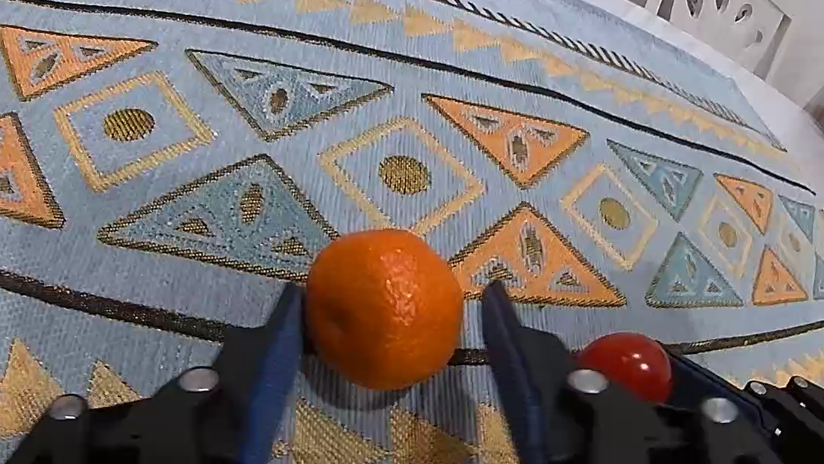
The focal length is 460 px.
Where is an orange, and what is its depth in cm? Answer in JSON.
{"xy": [383, 308], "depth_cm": 9.9}
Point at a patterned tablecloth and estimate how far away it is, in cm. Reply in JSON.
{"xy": [108, 59], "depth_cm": 15.4}
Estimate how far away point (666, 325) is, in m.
0.16
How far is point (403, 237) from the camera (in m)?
0.11
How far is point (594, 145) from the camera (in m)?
0.21
